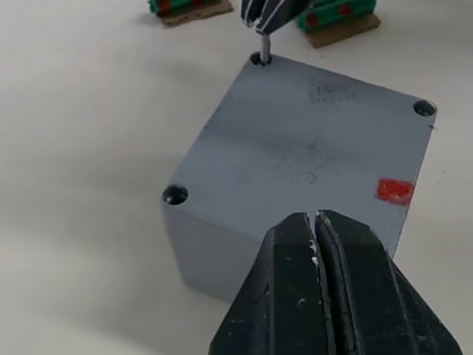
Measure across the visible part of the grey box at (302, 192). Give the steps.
Actual size ≈ 7.2 cm
Edge pixels: (185, 157), (402, 223)
Apparent size = √((402 − 185)² + (223 − 157)²) = 227 px
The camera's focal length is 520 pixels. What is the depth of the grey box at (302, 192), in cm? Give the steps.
Depth = focal length × actual size / apparent size = 520 × 7.2 / 227 = 16.5 cm
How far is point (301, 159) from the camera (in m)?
0.172
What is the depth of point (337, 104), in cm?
18.5
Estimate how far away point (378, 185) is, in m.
0.167
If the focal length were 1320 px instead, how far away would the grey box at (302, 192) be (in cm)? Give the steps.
Depth = focal length × actual size / apparent size = 1320 × 7.2 / 227 = 41.9 cm
